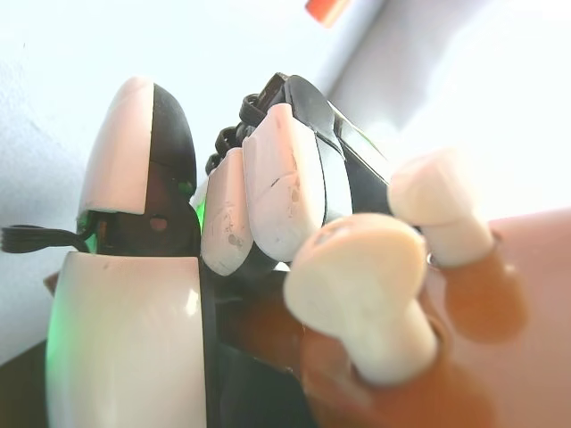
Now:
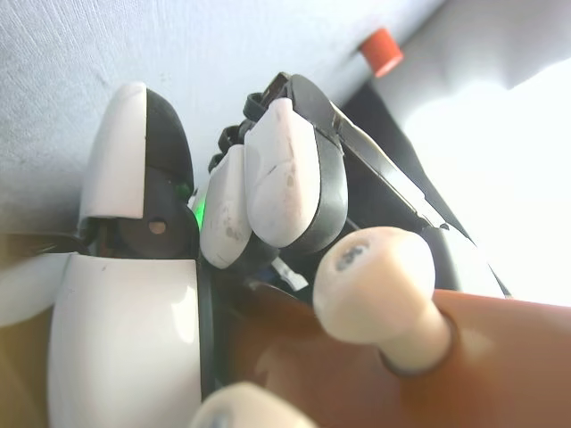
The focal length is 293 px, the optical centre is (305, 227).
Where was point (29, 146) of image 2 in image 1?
out of view
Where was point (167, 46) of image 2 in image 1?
[81, 104]
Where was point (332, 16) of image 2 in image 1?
[224, 86]
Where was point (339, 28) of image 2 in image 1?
[237, 94]
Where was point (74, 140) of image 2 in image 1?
[18, 170]
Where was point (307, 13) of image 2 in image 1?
[198, 84]
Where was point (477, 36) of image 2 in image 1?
[367, 97]
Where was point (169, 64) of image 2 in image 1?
[86, 116]
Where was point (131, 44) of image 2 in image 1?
[53, 101]
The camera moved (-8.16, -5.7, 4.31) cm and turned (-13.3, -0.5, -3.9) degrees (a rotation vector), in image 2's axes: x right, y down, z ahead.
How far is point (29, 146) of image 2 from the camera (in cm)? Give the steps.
Same point in image 1: out of view, so can't triangulate
Depth ≈ 13.0 cm
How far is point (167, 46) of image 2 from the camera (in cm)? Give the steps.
Same point in image 1: (81, 104)
Lens distortion: small
Without the rotation = (81, 104) rotated by (13.3, 0.5, 3.9) degrees = (65, -3)
Parallax in x = 65 − 167 = -102 px
Pixels from centre = 65 − 305 = -240 px
Depth = (focal length × move right − pixels from centre × move ahead) / parallax = (293 × (-8.16) − (-240) × 4.31) / (-102) = (-2390.88 − (-1034.4)) / (-102) = -1356.48 / (-102) = 13.3 cm
